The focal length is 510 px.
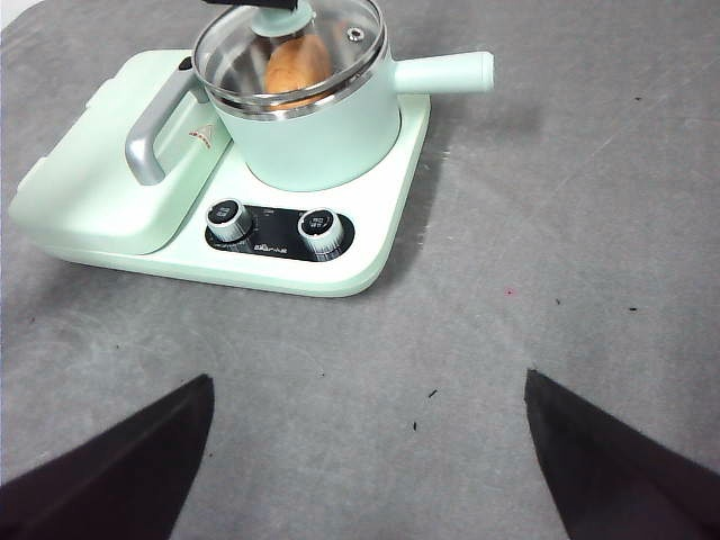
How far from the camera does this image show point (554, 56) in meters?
0.57

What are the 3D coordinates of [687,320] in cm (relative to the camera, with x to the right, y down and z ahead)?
(23.2, 3.8, 37.1)

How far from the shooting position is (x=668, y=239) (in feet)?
1.35

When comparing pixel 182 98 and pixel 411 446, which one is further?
pixel 182 98

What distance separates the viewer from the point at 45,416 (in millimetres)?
430

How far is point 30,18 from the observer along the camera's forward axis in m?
0.92

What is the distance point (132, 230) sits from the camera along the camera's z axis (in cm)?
41.8

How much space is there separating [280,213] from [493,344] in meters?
0.21

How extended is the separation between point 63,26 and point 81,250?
2.069 ft

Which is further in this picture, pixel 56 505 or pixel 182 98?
pixel 182 98

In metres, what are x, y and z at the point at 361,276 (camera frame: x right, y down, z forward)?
(-0.006, 0.006, 0.392)

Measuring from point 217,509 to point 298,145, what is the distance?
0.28 metres

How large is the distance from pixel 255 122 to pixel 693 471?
370mm

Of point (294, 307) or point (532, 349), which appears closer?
point (532, 349)

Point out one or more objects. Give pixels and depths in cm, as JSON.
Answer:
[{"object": "grey table", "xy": [563, 225], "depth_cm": 43.9}, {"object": "orange-brown potato", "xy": [298, 66], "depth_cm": 41.1}]

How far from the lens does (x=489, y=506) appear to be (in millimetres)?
327

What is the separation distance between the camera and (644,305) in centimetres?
38.4

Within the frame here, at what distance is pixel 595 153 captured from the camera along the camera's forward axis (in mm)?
479
